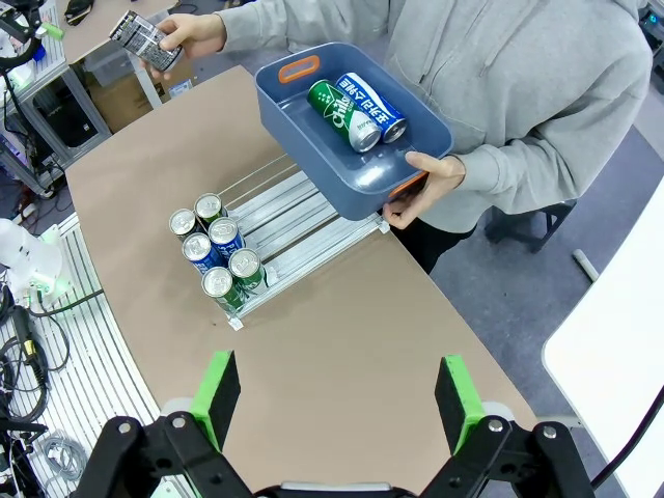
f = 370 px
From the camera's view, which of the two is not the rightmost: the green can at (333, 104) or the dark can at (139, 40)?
the dark can

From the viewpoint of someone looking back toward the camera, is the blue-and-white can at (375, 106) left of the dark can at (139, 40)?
yes

